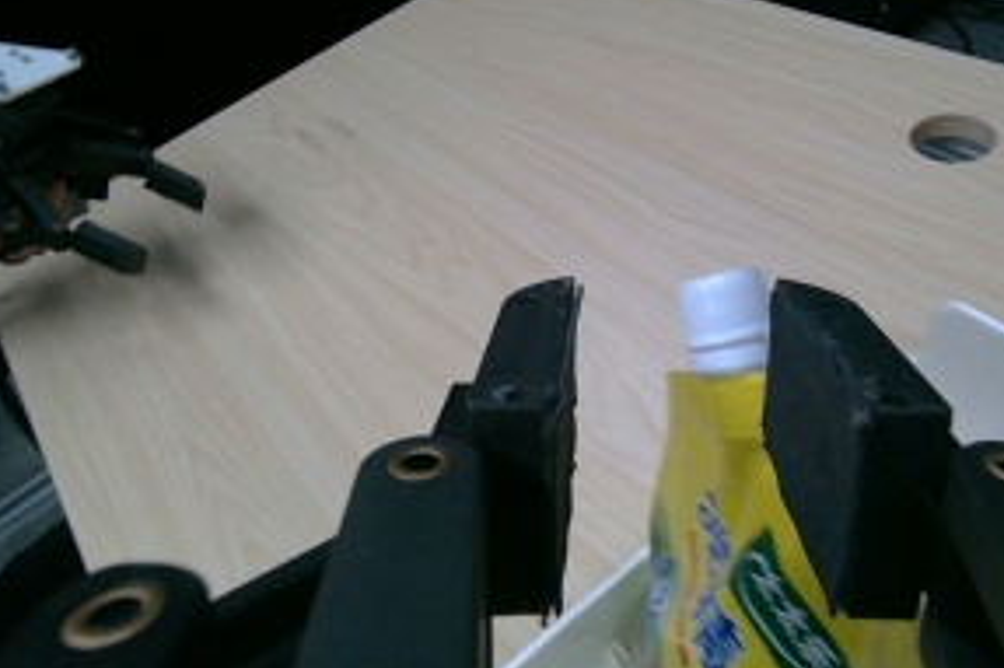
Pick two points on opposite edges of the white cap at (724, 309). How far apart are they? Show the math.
Real size ≈ 2.1 cm
Edge pixels: (724, 271), (724, 368)
Size in pixels = 368 - 271 = 97 px
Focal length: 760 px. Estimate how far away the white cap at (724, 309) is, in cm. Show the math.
Depth = focal length × real size / size in pixels = 760 × 2.1 / 97 = 16.5 cm
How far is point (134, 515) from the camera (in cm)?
40.4
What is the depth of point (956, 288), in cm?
38.9
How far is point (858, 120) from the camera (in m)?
0.497
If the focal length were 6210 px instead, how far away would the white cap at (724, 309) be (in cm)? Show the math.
Depth = focal length × real size / size in pixels = 6210 × 2.1 / 97 = 134.4 cm
